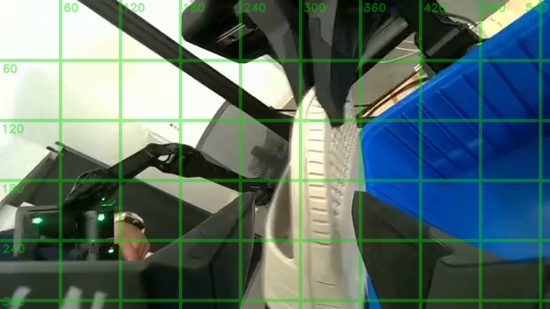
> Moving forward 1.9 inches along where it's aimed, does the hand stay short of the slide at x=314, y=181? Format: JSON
{"result": false}
